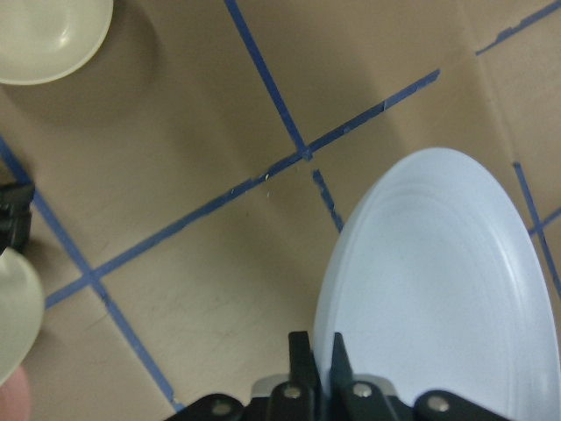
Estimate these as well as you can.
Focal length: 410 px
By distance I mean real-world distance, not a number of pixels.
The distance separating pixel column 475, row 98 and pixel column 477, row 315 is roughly 330 mm.
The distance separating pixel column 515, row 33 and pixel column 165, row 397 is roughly 573 mm.
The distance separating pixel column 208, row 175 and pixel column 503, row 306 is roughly 284 mm.
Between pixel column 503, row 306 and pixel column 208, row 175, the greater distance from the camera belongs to pixel column 208, row 175.
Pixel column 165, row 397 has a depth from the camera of 443 mm.
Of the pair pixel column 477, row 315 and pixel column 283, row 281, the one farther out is pixel column 283, row 281.
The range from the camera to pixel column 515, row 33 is 478 mm.
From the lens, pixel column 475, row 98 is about 480 mm away.
